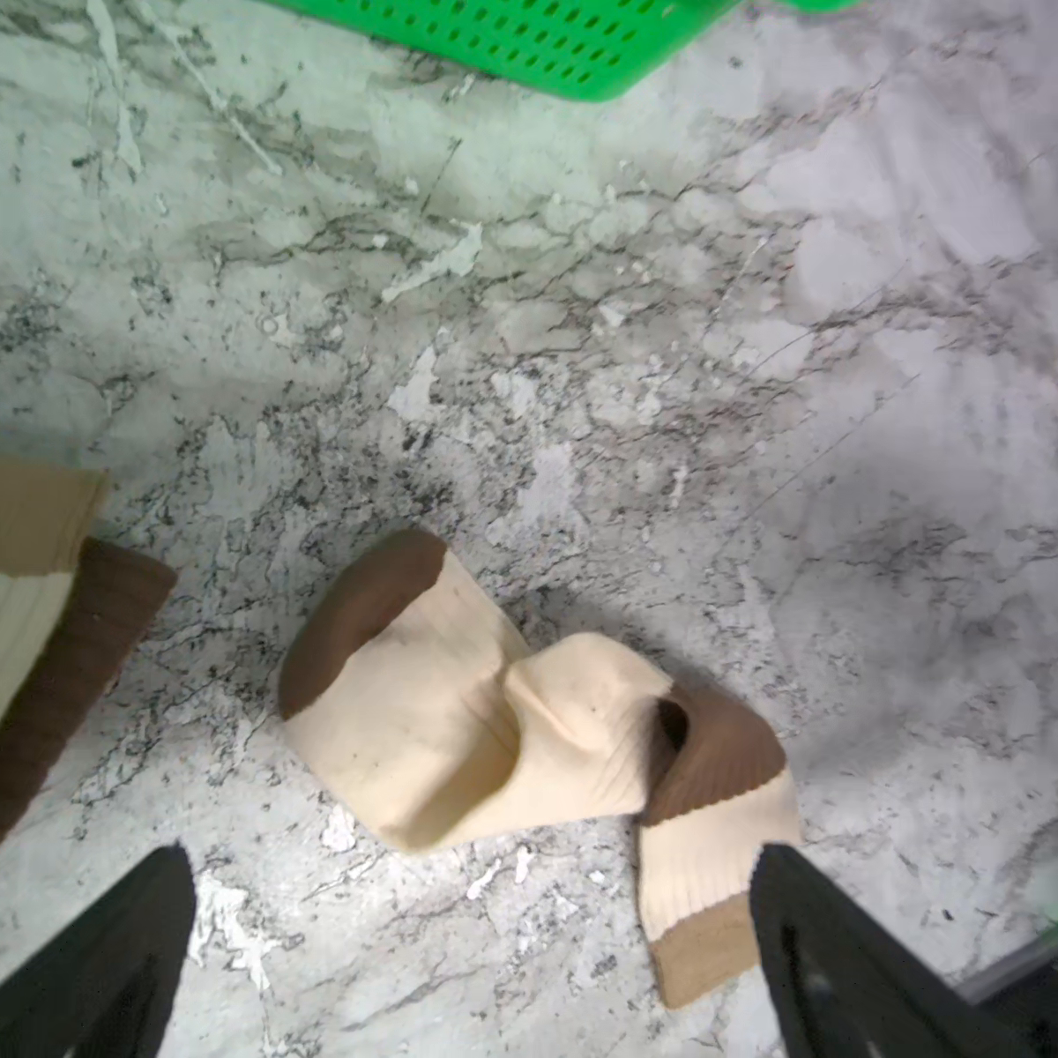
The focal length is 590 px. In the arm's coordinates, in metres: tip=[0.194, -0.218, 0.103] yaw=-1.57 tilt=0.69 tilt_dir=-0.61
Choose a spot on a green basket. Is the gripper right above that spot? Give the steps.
Green basket: at (581, 49)
Where the gripper would land: (343, 755)
Gap right in the picture ≈ 0.071 m
Gap up in the picture ≈ 0.207 m
Picture right, in the arm's axes = (cos(yaw), sin(yaw)) = (cos(-1.57), sin(-1.57)) = (0.001, -1.000)
Picture up, in the arm's axes = (-sin(yaw), cos(yaw)) = (1.000, 0.001)
Move = gap right × picture right + gap up × picture up = 0.071 × (0.001, -1.000) + 0.207 × (1.000, 0.001) = (0.207, -0.071) m
Goal = tip + move = (0.194, -0.218) + (0.207, -0.071) = (0.401, -0.289) m
Length of the move = √(0.207² + (-0.071)²) = 0.219 m
Lined up (within 0.02 m)? 0.219 ≥ 0.02, so no
